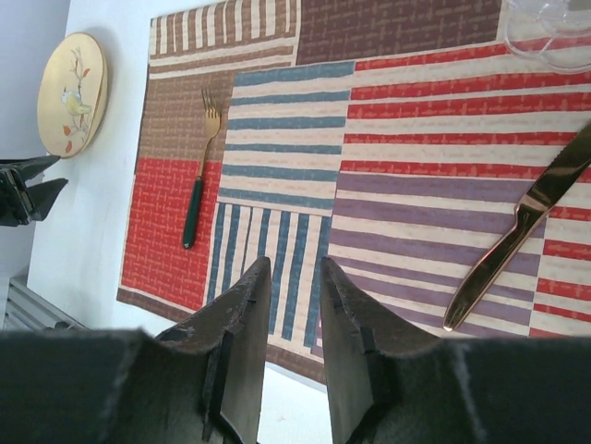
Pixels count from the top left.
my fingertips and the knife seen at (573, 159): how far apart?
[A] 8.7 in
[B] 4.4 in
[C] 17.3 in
A
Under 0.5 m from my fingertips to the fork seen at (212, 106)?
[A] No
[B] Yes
B
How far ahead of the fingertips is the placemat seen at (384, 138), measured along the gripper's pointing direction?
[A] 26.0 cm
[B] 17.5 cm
B
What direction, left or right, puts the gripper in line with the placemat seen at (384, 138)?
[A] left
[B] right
B
